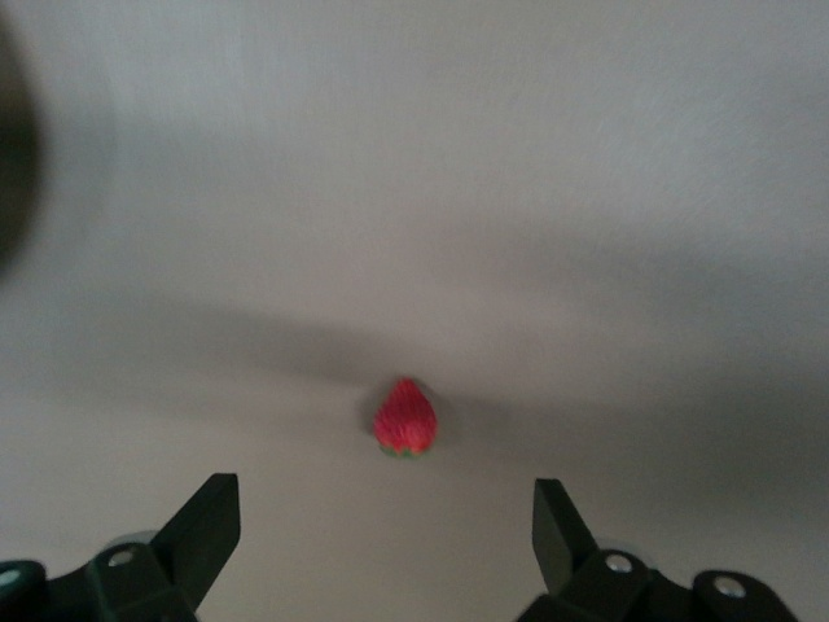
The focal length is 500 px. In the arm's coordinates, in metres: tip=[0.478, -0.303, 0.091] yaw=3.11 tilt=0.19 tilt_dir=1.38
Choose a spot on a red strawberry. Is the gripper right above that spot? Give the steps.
Red strawberry: at (404, 420)
Spot straight below the gripper: (403, 389)
Offset right in the picture ~ 0.000 m
Offset up in the picture ~ -0.013 m
Picture right, in the arm's axes = (cos(yaw), sin(yaw)) = (cos(3.11), sin(3.11)) = (-1.000, 0.032)
Picture up, in the arm's axes = (-sin(yaw), cos(yaw)) = (-0.032, -1.000)
Move = offset right * picture right + offset up * picture up = 0.000 * (-1.000, 0.032) + (-0.013) * (-0.032, -1.000) = (0.000, 0.013) m
Goal = tip + move = (0.478, -0.303) + (0.000, 0.013) = (0.478, -0.290) m
Length of the move = sqrt(0.000**2 + 0.013**2) = 0.013 m
Lined up (within 0.02 m)? 0.013 < 0.02, so yes
